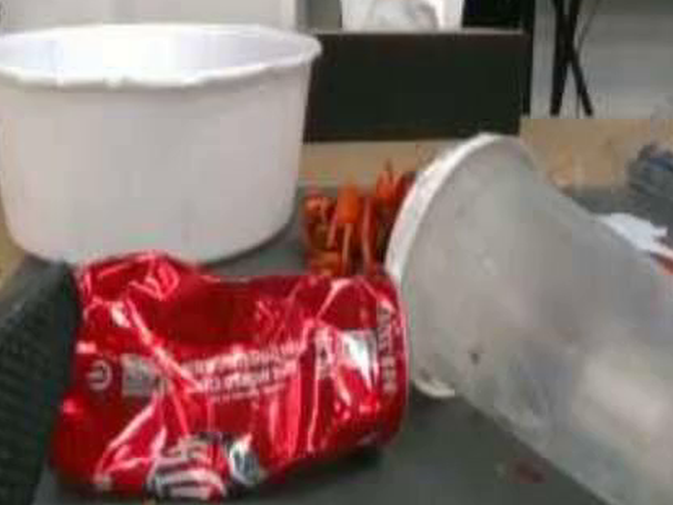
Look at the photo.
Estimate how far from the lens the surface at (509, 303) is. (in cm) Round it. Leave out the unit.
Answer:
28
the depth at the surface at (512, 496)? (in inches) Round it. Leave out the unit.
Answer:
11
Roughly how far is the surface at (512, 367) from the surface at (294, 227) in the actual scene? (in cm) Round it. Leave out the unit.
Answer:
27
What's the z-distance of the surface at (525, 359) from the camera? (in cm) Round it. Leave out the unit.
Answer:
28
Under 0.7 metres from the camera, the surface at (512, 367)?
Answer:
yep
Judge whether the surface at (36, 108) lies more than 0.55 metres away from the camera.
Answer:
nope
